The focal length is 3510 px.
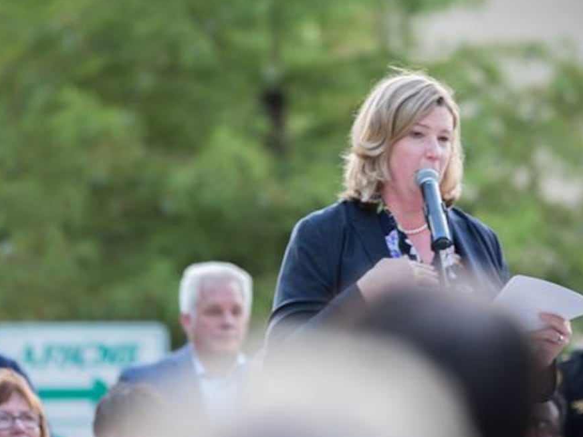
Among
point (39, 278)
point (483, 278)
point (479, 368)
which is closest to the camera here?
point (479, 368)

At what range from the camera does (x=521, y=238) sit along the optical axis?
84.9ft

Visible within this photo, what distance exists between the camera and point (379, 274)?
23.6 feet

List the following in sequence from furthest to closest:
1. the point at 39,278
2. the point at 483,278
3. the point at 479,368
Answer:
the point at 39,278
the point at 483,278
the point at 479,368

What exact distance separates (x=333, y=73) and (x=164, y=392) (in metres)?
12.8

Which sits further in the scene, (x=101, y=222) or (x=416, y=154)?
(x=101, y=222)

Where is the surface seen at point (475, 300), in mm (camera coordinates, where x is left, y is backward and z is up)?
(-172, -3282, -77)

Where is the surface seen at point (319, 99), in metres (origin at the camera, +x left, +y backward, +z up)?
(-0.21, -27.15, 0.92)

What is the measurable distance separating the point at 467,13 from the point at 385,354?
3482 centimetres

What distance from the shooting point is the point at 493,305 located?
3.37m

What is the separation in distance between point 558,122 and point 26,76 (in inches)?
167

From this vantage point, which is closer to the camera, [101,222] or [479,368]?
[479,368]

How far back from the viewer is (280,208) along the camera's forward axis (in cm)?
2572

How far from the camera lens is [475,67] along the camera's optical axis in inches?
1108

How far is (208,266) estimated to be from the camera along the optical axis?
51.0ft

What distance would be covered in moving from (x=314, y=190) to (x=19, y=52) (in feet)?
9.85

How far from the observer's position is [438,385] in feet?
9.09

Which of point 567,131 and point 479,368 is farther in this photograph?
point 567,131

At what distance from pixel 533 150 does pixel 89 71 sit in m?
3.59

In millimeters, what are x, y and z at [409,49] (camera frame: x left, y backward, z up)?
(-947, -28156, 1361)

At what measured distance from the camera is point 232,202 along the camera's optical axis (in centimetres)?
2565

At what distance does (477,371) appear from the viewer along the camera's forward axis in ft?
9.64

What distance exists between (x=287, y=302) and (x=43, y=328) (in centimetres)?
939
